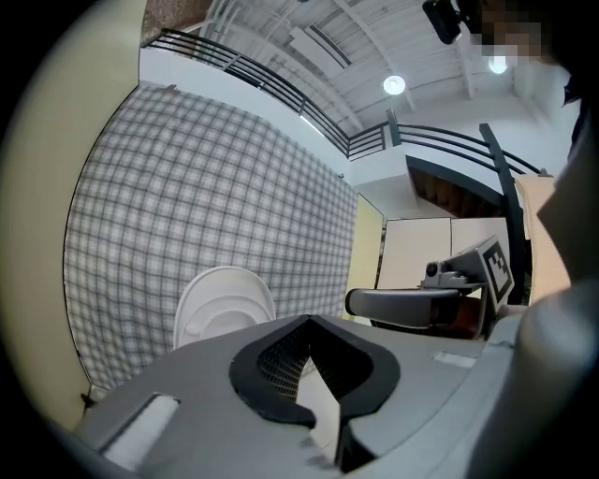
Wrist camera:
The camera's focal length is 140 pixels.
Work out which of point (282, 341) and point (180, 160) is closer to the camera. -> point (282, 341)
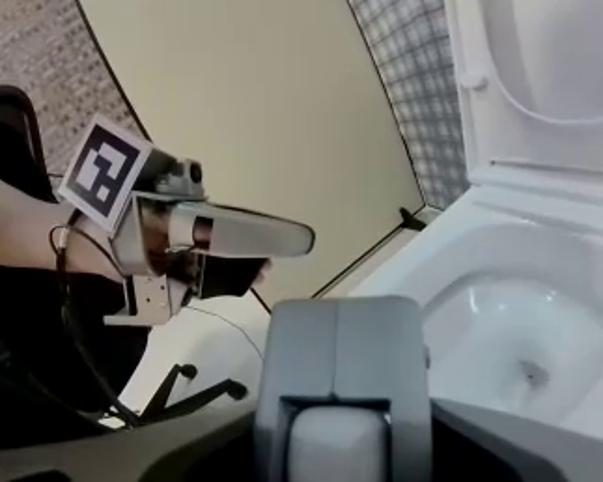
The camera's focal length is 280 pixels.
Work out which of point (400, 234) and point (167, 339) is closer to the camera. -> point (400, 234)
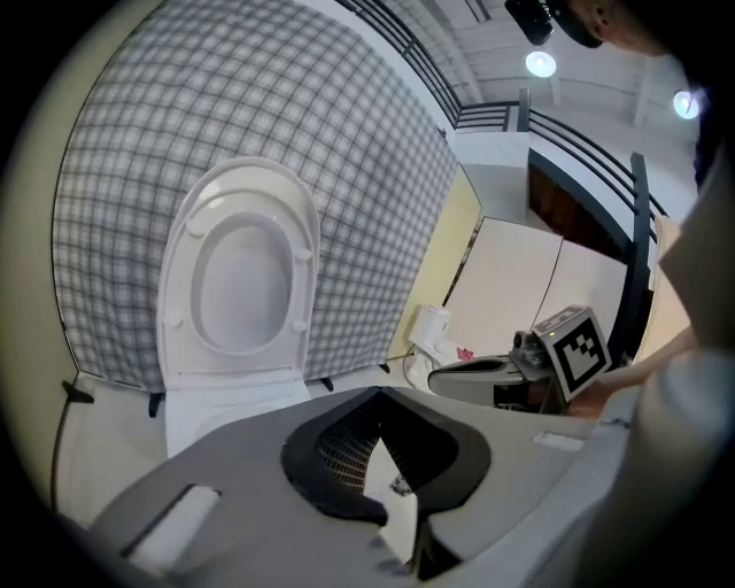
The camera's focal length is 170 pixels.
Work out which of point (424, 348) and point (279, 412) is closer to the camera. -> point (279, 412)
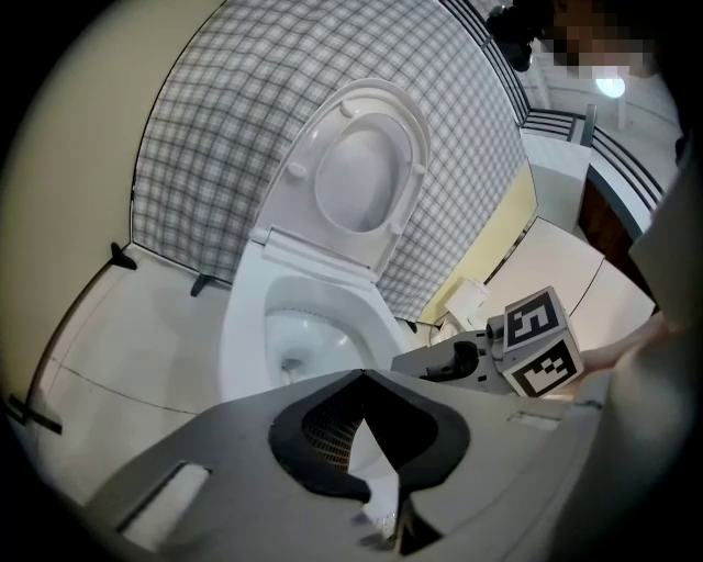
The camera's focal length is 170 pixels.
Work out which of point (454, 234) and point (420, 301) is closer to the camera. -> point (454, 234)
